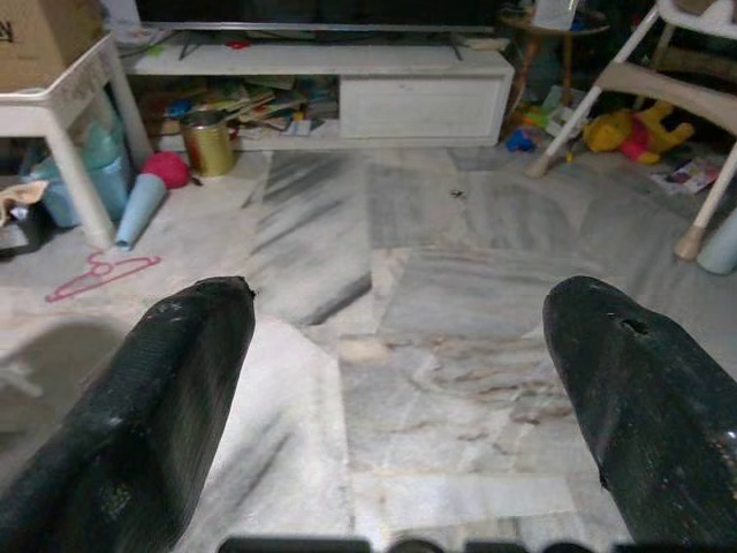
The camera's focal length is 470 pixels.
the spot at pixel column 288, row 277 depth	1126 mm
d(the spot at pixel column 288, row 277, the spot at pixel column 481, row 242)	517 mm
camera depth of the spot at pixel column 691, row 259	1246 mm
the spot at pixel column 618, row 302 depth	85 mm
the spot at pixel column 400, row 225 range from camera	1297 mm
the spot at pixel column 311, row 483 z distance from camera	782 mm
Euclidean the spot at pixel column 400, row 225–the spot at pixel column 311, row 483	728 mm
